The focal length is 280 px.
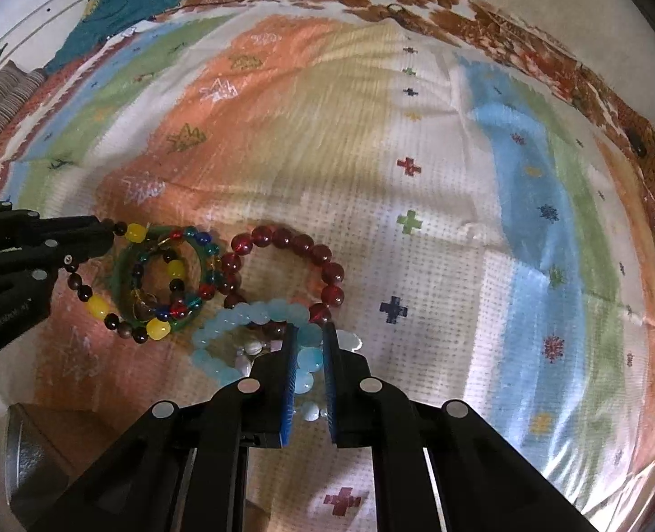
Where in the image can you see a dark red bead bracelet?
(297, 243)

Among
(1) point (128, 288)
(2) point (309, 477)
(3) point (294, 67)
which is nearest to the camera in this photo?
(2) point (309, 477)

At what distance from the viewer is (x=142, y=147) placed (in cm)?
19.4

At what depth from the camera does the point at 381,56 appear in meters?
0.268

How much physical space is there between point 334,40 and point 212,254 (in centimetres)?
32.8

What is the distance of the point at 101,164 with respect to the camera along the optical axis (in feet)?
0.579

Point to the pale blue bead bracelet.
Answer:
(252, 313)

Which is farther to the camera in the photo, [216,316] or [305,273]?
[305,273]

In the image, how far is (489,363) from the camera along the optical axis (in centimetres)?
14.6

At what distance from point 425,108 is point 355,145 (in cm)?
10.3

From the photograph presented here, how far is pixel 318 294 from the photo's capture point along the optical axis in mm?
159

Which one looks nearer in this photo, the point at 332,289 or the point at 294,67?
the point at 332,289

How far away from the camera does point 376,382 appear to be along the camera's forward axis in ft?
0.262

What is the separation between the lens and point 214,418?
6.2 centimetres

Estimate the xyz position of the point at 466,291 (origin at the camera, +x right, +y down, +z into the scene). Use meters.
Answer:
(0.087, 0.016, 0.159)

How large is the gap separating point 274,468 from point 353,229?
149 millimetres

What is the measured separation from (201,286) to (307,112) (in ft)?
0.555

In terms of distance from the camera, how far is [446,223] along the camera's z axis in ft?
0.574

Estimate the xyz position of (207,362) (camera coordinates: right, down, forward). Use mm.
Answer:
(-64, 52, 133)
